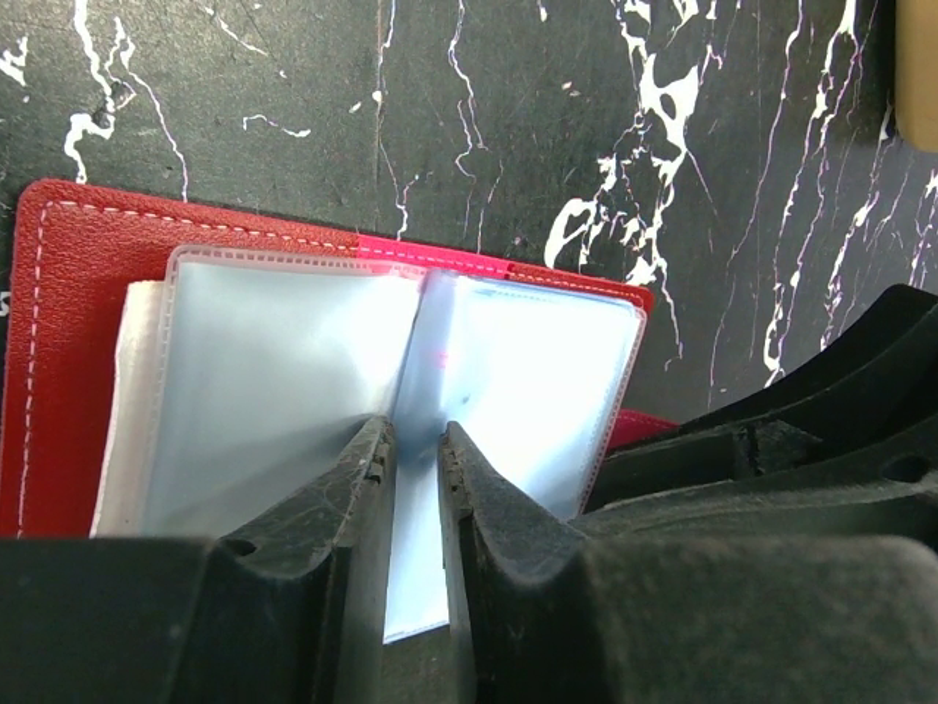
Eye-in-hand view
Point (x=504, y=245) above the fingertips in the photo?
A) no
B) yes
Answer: B
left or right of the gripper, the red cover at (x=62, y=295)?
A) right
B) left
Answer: B
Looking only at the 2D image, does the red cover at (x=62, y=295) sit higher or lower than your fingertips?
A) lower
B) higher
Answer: B
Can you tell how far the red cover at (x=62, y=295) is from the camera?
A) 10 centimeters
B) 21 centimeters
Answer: A
